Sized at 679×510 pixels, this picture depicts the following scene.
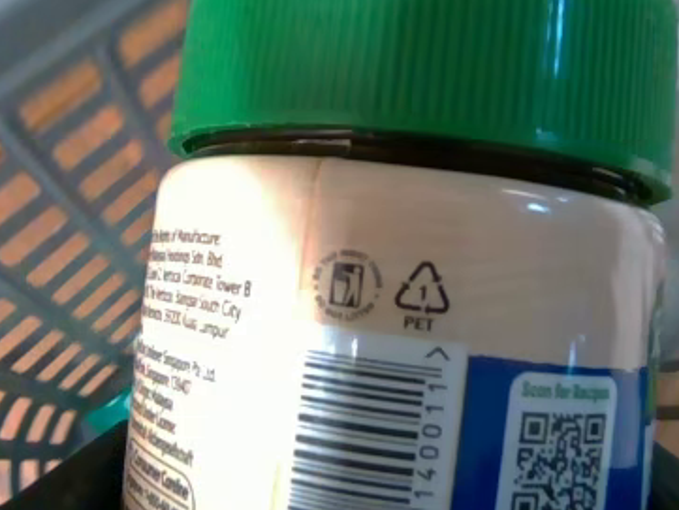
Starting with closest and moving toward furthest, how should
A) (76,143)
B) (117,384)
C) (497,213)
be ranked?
1. (497,213)
2. (76,143)
3. (117,384)

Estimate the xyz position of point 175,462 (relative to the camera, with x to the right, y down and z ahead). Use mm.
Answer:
(-17, 22, 65)

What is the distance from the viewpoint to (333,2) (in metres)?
0.062

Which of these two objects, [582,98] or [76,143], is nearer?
[582,98]

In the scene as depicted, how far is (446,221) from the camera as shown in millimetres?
56

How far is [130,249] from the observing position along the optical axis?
0.276m

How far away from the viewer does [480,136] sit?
0.058 m

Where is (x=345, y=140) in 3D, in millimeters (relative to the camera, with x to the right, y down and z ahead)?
(1, -12, 61)

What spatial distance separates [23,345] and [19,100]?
125mm

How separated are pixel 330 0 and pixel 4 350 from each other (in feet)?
0.798

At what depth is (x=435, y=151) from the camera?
0.060 m

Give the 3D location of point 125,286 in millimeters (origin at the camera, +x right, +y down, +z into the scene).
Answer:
(-102, 15, 295)

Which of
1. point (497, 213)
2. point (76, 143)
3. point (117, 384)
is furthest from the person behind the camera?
point (117, 384)

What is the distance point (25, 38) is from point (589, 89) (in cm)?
15.7

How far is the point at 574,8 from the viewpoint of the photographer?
6.0cm

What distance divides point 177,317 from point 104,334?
26.4 centimetres

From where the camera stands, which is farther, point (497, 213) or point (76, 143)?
point (76, 143)

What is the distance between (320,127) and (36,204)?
0.181 m

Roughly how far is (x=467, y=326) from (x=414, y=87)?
23 millimetres

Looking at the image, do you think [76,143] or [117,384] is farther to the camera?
[117,384]

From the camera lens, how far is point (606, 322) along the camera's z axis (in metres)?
0.060

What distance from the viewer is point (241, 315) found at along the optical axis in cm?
6.1

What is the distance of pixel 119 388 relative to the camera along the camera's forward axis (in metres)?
0.350
